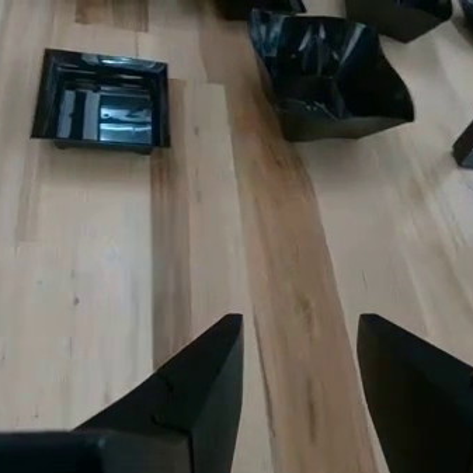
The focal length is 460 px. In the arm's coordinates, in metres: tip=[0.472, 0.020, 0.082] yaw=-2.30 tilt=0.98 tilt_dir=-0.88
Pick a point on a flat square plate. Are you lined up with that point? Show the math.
Flat square plate: at (101, 97)
Spot straight below the gripper: (244, 423)
Error right in the picture: about -0.082 m
Error up in the picture: about 0.151 m
Picture right, in the arm's axes = (cos(yaw), sin(yaw)) = (cos(-2.30), sin(-2.30)) = (-0.666, -0.746)
Picture up, in the arm's axes = (-sin(yaw), cos(yaw)) = (0.746, -0.666)
Move = error right * picture right + error up * picture up = -0.082 * (-0.666, -0.746) + 0.151 * (0.746, -0.666) = (0.167, -0.039) m
Goal = tip + move = (0.472, 0.020) + (0.167, -0.039) = (0.639, -0.019) m
Length of the move = sqrt(0.167^2 + (-0.039)^2) = 0.171 m
Lined up (within 0.02 m)? 0.171 >= 0.02, so no
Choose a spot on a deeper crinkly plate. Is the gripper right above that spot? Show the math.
Deeper crinkly plate: at (329, 77)
Spot straight below the gripper: (244, 423)
Error right in the picture: about 0.047 m
Error up in the picture: about 0.213 m
Picture right, in the arm's axes = (cos(yaw), sin(yaw)) = (cos(-2.30), sin(-2.30)) = (-0.666, -0.746)
Picture up, in the arm's axes = (-sin(yaw), cos(yaw)) = (0.746, -0.666)
Move = error right * picture right + error up * picture up = 0.047 * (-0.666, -0.746) + 0.213 * (0.746, -0.666) = (0.128, -0.177) m
Goal = tip + move = (0.472, 0.020) + (0.128, -0.177) = (0.600, -0.157) m
Length of the move = sqrt(0.128^2 + (-0.177)^2) = 0.218 m
Lined up (within 0.02 m)? 0.218 >= 0.02, so no
